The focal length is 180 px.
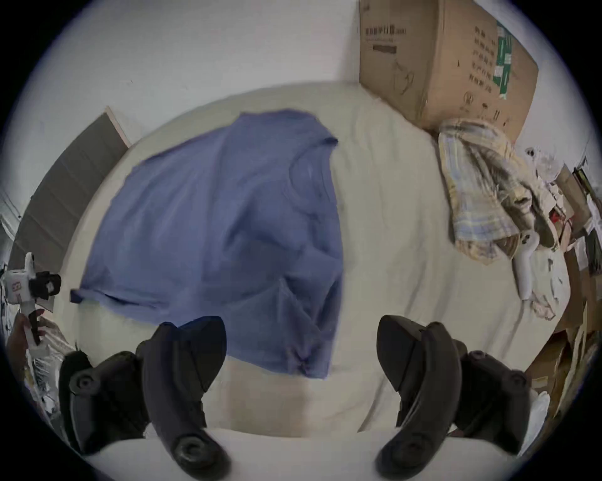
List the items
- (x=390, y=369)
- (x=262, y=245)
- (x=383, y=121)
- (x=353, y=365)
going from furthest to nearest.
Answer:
(x=383, y=121) > (x=262, y=245) > (x=353, y=365) > (x=390, y=369)

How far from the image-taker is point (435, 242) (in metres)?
0.191

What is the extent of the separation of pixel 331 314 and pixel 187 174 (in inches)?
14.79

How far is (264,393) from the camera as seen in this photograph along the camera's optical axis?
13.1 cm

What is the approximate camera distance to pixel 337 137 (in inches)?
12.46

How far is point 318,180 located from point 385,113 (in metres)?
0.377

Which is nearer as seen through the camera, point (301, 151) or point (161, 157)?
point (301, 151)

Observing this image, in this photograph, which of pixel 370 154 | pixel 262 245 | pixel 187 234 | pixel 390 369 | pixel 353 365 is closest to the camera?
pixel 390 369

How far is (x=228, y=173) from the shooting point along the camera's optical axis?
0.288 m

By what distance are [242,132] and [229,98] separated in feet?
1.789

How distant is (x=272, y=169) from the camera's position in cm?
27.6

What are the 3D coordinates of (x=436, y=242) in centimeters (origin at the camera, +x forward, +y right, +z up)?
(19.1, 17.9, -0.2)

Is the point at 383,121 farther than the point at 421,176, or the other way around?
the point at 383,121

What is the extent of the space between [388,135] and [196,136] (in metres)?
0.527

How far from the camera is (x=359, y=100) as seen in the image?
0.445m

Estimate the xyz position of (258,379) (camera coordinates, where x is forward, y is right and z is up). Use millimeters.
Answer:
(139, -42, -138)

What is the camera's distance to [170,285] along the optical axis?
0.654 feet

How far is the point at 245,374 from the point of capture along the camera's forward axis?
0.465 ft

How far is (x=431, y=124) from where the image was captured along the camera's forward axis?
32.6 cm

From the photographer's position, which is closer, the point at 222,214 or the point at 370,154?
the point at 222,214

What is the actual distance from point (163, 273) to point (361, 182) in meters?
0.325

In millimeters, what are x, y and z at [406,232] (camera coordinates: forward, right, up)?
(202, 135, 11)

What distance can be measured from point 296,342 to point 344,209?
167 millimetres
